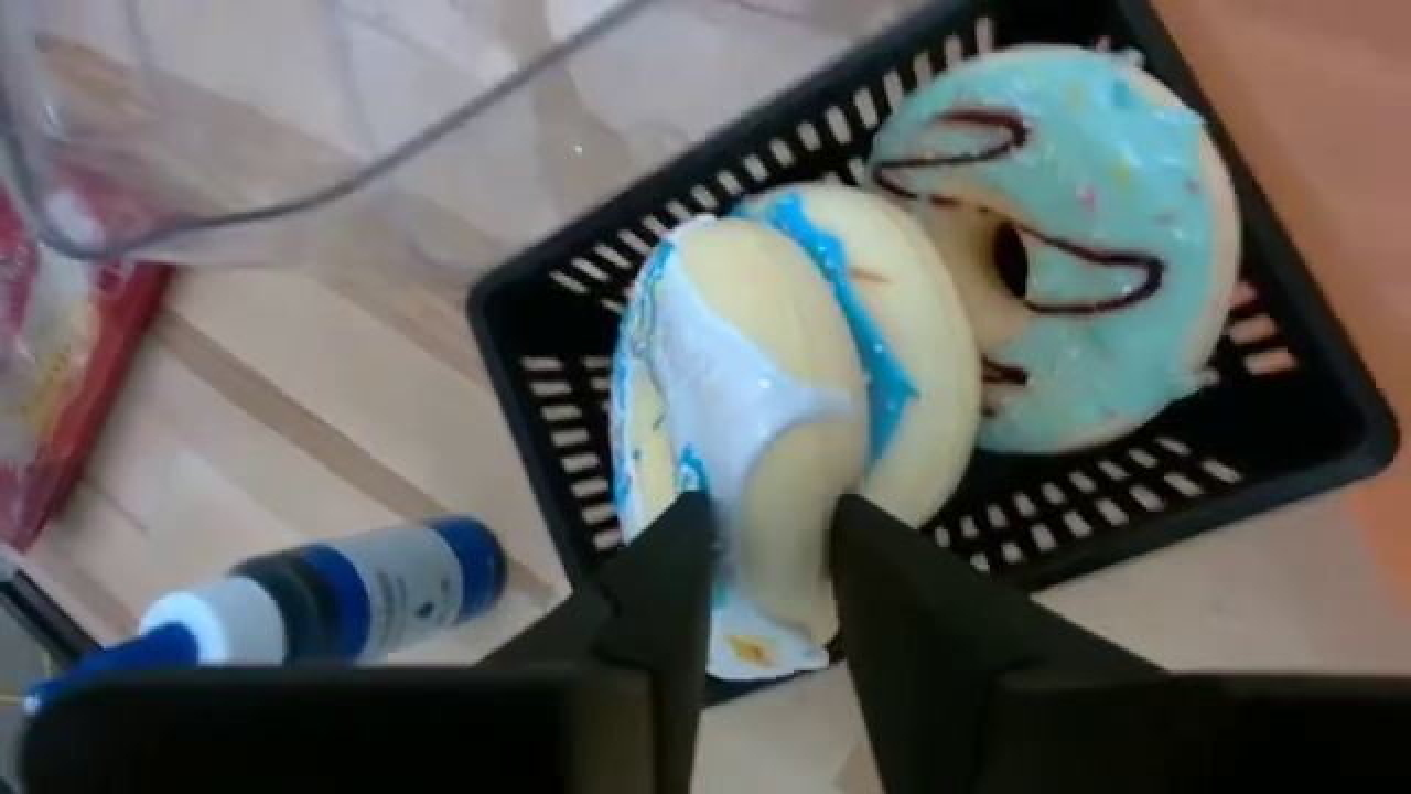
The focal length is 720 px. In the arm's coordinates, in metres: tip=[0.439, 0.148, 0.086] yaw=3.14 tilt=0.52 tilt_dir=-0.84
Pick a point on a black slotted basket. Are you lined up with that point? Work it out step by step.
Black slotted basket: at (1286, 426)
Spot straight below the gripper: (776, 523)
Offset right in the image ~ 0.080 m
Offset up in the image ~ 0.014 m
Image right, in the arm's axes = (cos(yaw), sin(yaw)) = (cos(3.14), sin(3.14)) = (-1.000, 0.002)
Image up, in the arm's axes = (-sin(yaw), cos(yaw)) = (-0.002, -1.000)
Move = offset right * image right + offset up * image up = 0.080 * (-1.000, 0.002) + 0.014 * (-0.002, -1.000) = (-0.080, -0.014) m
New position = tip + move = (0.439, 0.148) + (-0.080, -0.014) = (0.359, 0.134) m
Length of the move = sqrt((-0.080)**2 + (-0.014)**2) = 0.081 m
Lined up (within 0.02 m)? 0.081 >= 0.02, so no
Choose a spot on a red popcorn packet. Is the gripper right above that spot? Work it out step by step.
Red popcorn packet: at (76, 305)
Spot straight below the gripper: (776, 523)
Offset right in the image ~ -0.313 m
Offset up in the image ~ 0.062 m
Image right, in the arm's axes = (cos(yaw), sin(yaw)) = (cos(3.14), sin(3.14)) = (-1.000, 0.002)
Image up, in the arm's axes = (-sin(yaw), cos(yaw)) = (-0.002, -1.000)
Move = offset right * image right + offset up * image up = -0.313 * (-1.000, 0.002) + 0.062 * (-0.002, -1.000) = (0.313, -0.063) m
New position = tip + move = (0.439, 0.148) + (0.313, -0.063) = (0.752, 0.085) m
Length of the move = sqrt(0.313**2 + (-0.063)**2) = 0.319 m
Lined up (within 0.02 m)? 0.319 >= 0.02, so no
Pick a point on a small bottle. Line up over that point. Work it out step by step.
Small bottle: at (345, 598)
Spot straight below the gripper: (776, 523)
Offset right in the image ~ -0.116 m
Offset up in the image ~ -0.028 m
Image right, in the arm's axes = (cos(yaw), sin(yaw)) = (cos(3.14), sin(3.14)) = (-1.000, 0.002)
Image up, in the arm's axes = (-sin(yaw), cos(yaw)) = (-0.002, -1.000)
Move = offset right * image right + offset up * image up = -0.116 * (-1.000, 0.002) + (-0.028) * (-0.002, -1.000) = (0.116, 0.028) m
New position = tip + move = (0.439, 0.148) + (0.116, 0.028) = (0.555, 0.176) m
Length of the move = sqrt(0.116**2 + 0.028**2) = 0.119 m
Lined up before moving (within 0.02 m)? 0.119 >= 0.02, so no
